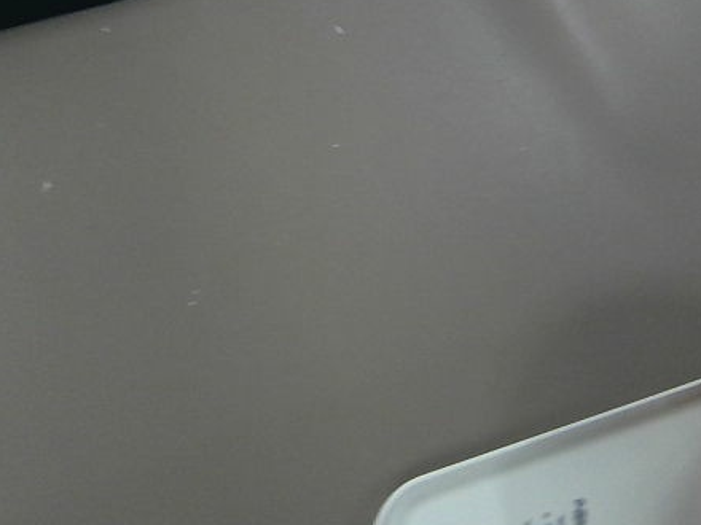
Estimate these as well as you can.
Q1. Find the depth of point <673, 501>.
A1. Approx. 39.8 cm

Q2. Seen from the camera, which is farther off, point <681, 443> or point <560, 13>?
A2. Point <560, 13>

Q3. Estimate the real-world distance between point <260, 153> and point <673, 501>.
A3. Approx. 32.0 cm

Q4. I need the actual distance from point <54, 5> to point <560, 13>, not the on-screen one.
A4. Approx. 35.9 cm

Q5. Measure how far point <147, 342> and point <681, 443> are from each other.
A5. Approx. 30.8 cm

